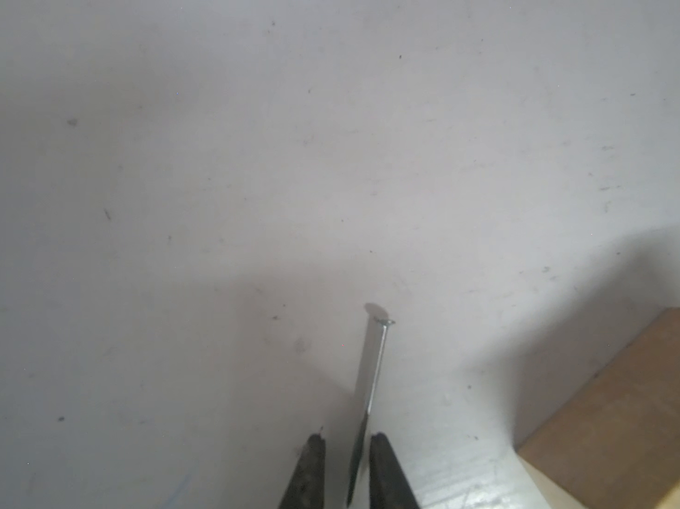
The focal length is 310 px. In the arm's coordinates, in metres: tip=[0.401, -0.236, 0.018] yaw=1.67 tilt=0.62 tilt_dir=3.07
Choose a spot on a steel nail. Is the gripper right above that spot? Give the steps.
Steel nail: pixel (377, 373)
Where the gripper would land: (343, 441)
Error right in the image ≈ 0.011 m
Error up in the image ≈ 0.019 m
Image right, in the arm's axes = (cos(yaw), sin(yaw)) = (cos(1.67), sin(1.67)) = (-0.099, 0.995)
Image up, in the arm's axes = (-sin(yaw), cos(yaw)) = (-0.995, -0.099)
Move = error right × image right + error up × image up = 0.011 × (-0.099, 0.995) + 0.019 × (-0.995, -0.099) = (-0.020, 0.009) m
Goal = tip + move = (0.401, -0.236) + (-0.020, 0.009) = (0.381, -0.227) m
Distance to move = √((-0.020)² + 0.009²) = 0.022 m
Lined up (within 0.02 m)? 0.022 ≥ 0.02, so no
